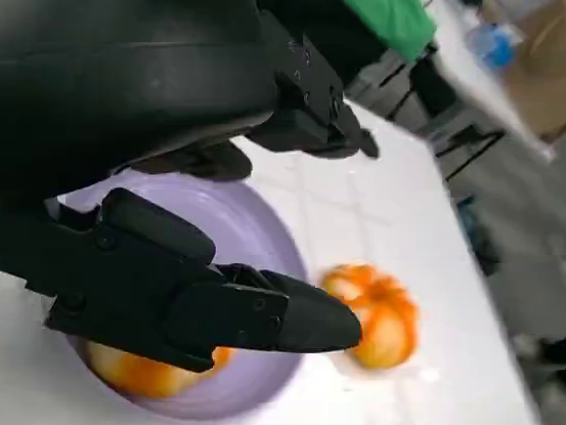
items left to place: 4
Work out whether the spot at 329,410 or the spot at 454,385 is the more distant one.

The spot at 454,385

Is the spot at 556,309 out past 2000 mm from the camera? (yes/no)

Yes

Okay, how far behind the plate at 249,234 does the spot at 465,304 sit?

Approx. 182 mm

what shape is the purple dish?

round

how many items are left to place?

4 items

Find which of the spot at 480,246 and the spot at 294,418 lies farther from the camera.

The spot at 480,246

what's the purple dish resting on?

the purple dish is resting on a white table.

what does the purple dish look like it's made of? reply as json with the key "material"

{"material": "plastic"}

